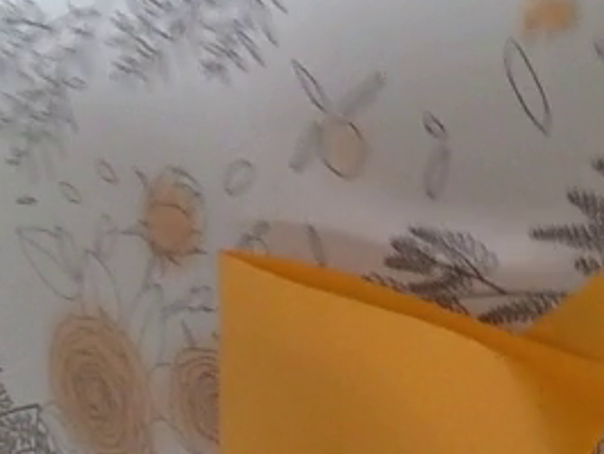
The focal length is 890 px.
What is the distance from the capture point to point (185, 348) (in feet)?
0.603

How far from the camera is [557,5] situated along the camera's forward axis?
117 mm

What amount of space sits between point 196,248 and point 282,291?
0.093ft

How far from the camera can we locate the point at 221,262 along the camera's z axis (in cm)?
16.6

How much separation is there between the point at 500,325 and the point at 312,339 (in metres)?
0.036

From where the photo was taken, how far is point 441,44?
131mm

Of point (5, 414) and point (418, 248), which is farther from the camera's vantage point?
point (5, 414)

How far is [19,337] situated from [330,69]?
126 mm

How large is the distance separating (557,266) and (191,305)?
82 mm

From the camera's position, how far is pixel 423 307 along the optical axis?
0.137 metres

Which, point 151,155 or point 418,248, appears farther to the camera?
point 151,155

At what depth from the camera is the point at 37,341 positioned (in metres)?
0.224

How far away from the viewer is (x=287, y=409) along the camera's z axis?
161 mm

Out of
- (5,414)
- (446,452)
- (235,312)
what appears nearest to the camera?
(446,452)

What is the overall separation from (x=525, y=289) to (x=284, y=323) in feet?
0.154

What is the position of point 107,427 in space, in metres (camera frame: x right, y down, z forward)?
(-0.046, 0.048, 0.210)

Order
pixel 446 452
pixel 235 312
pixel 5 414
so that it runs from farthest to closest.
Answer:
pixel 5 414
pixel 235 312
pixel 446 452

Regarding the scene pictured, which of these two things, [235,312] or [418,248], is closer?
[418,248]

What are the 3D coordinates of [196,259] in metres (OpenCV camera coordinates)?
(-0.020, 0.007, 0.177)

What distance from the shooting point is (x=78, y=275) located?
20.7cm

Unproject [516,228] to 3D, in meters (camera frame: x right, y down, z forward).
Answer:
(0.031, 0.000, 0.126)

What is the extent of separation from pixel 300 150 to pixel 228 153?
0.059 feet

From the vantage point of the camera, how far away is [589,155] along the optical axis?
0.385 feet
